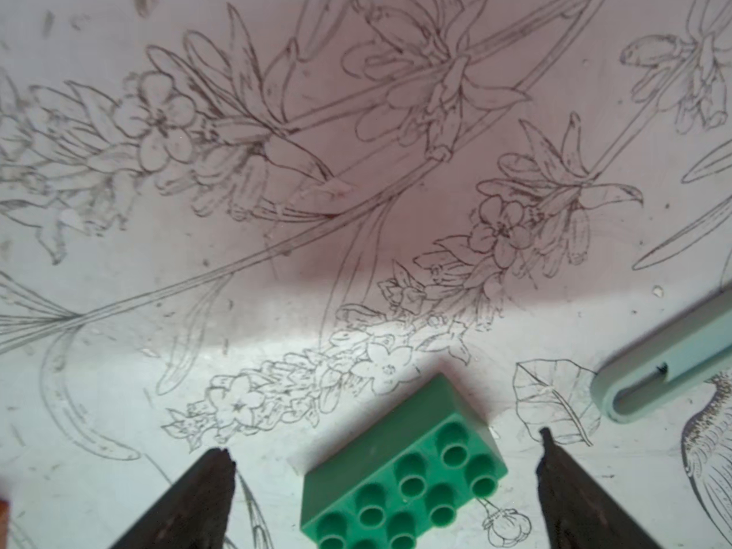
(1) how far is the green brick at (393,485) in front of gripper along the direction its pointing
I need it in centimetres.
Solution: 1.7 centimetres
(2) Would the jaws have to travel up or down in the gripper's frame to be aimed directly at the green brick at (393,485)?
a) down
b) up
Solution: a
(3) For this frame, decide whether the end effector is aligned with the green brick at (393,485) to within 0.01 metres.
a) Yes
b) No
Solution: b
